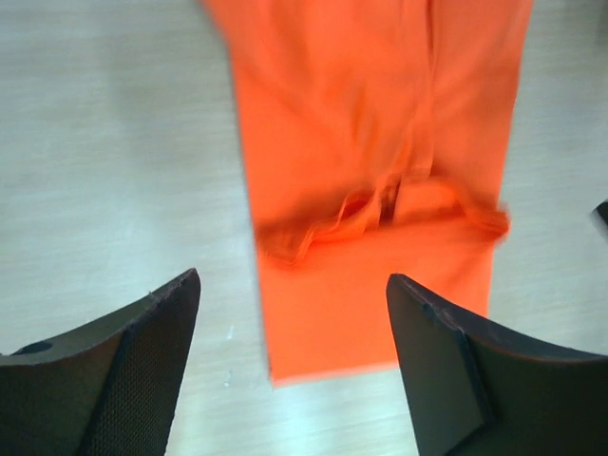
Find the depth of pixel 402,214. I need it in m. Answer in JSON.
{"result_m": 0.306}
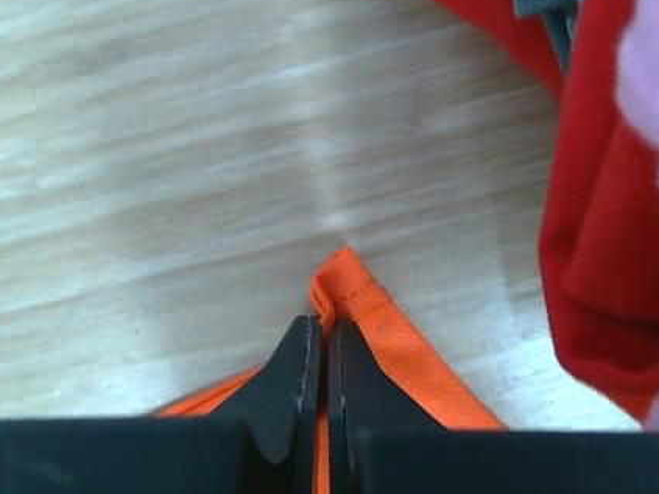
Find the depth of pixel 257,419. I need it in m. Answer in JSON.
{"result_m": 0.084}
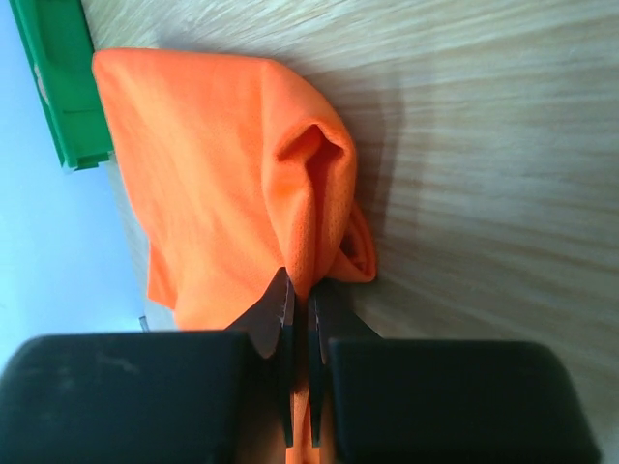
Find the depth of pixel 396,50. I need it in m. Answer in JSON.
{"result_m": 0.100}
